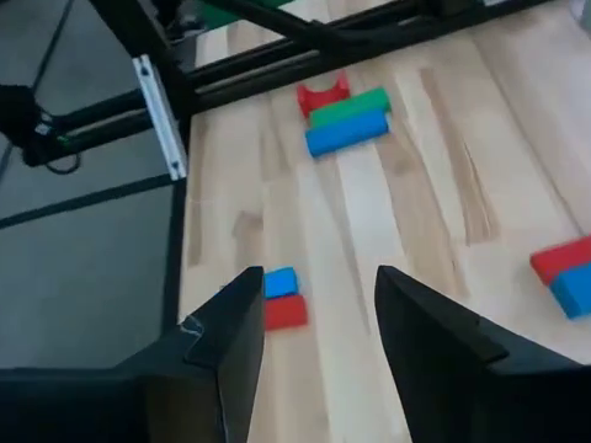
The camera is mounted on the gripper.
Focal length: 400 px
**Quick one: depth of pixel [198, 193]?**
482 millimeters

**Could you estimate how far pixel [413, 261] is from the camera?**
362 millimeters

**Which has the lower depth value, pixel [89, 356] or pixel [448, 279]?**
Pixel [448, 279]

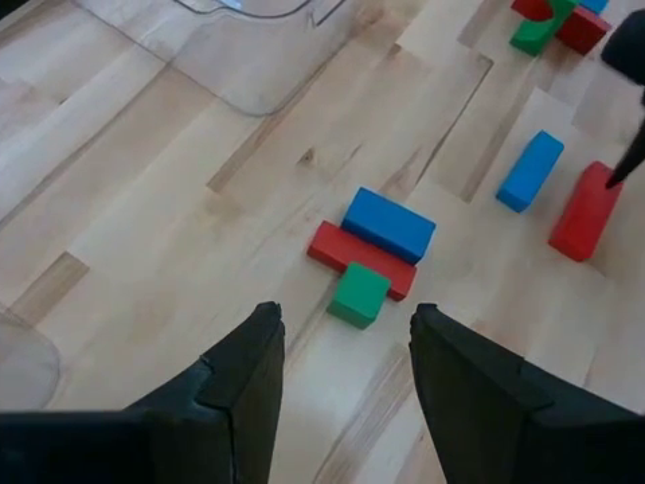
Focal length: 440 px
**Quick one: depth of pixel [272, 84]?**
365 millimeters

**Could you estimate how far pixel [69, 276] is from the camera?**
281 millimeters

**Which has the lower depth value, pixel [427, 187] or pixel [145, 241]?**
Pixel [145, 241]

